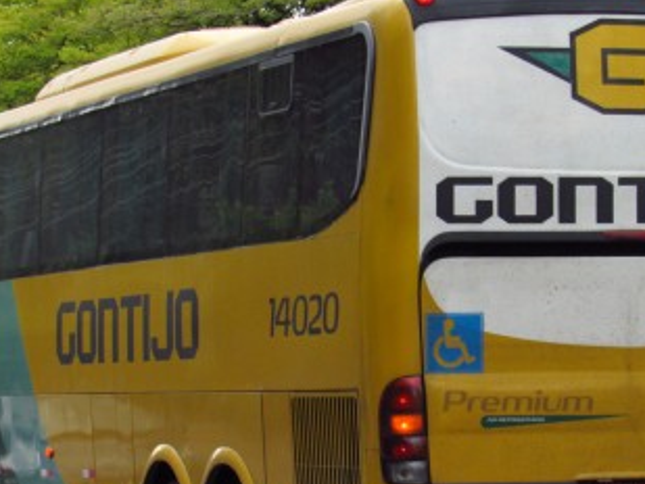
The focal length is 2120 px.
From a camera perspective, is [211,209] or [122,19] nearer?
[211,209]

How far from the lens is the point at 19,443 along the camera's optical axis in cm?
1628

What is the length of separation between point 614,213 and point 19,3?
95.3 feet

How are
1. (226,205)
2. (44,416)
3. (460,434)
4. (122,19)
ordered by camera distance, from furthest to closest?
(122,19) → (44,416) → (226,205) → (460,434)

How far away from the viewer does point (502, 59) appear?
11079 millimetres

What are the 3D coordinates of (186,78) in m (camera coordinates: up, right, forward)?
(1.04, -0.86, 13.45)

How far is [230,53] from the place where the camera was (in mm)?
12908

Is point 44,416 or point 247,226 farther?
point 44,416

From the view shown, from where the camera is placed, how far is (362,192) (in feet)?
36.3

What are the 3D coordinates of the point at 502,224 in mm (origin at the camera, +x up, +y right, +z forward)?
(91, 925, 10938)

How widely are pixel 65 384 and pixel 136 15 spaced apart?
16087mm

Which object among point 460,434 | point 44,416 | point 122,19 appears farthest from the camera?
point 122,19

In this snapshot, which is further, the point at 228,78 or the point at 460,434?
the point at 228,78

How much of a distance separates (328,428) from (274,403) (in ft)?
2.44

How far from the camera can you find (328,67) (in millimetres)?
11676

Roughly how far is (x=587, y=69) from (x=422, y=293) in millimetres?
1520

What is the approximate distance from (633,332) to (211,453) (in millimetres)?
3012

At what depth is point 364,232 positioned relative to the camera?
10963mm

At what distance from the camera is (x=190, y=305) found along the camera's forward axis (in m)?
13.2

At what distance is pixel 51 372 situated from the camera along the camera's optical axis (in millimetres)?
15601

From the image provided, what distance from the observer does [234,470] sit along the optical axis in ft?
41.0

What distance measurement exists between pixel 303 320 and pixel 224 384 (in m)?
1.20

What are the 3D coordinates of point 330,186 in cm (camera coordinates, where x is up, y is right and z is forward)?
(30, 4, 1143)
